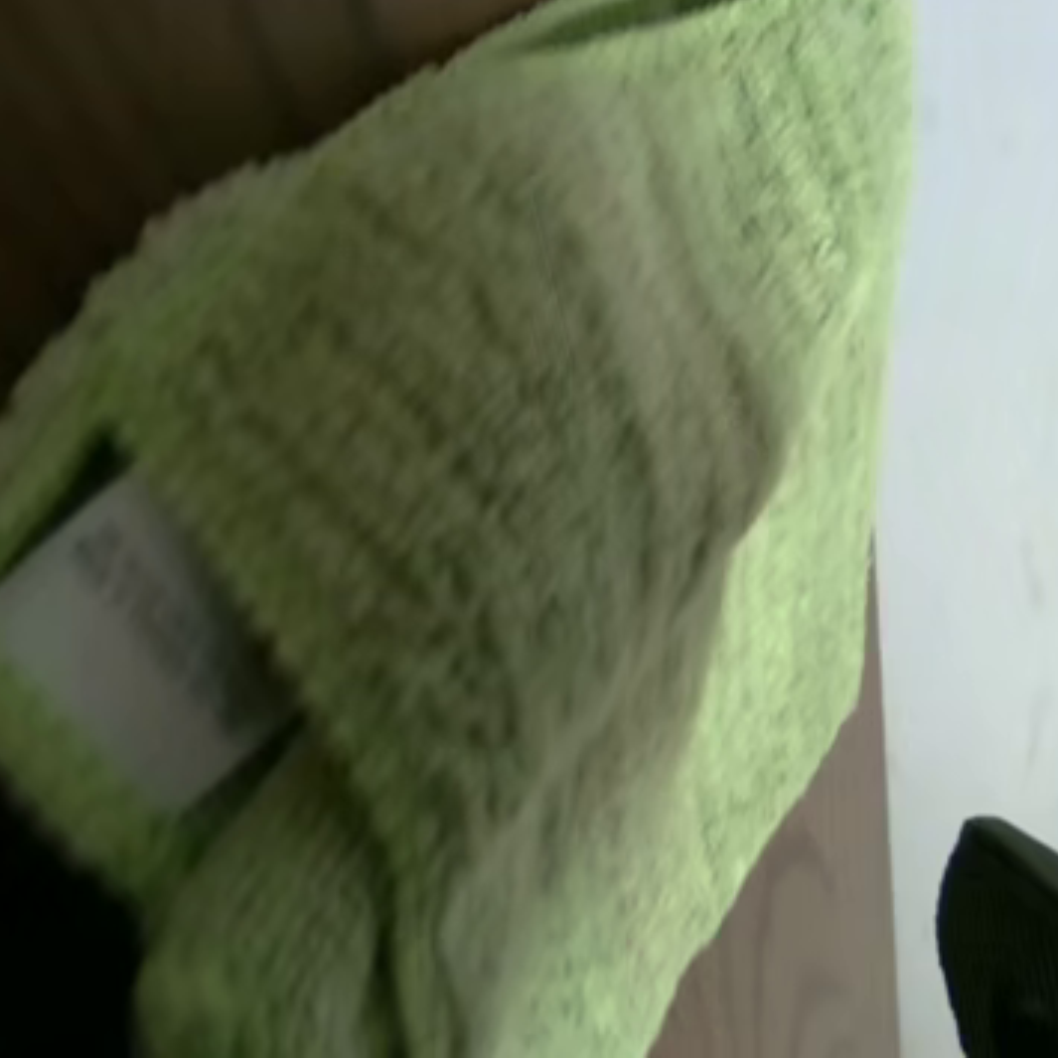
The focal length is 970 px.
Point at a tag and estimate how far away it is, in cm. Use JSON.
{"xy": [108, 615], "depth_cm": 6.6}
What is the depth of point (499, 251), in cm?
7.9
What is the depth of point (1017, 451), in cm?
30.8
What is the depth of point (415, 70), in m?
0.108
